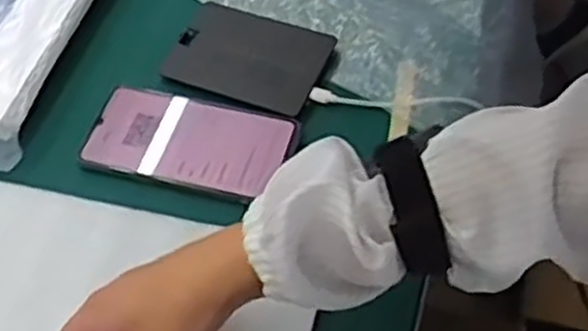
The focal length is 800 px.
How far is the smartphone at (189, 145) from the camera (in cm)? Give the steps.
Opposite edges: (96, 121), (283, 162)
Real size across the view: about 13.8 cm
Size in the image = sqrt((283 - 96)^2 + (162 - 121)^2) = 191 px
Depth = focal length * real size / size in the image = 800 * 13.8 / 191 = 57.8 cm
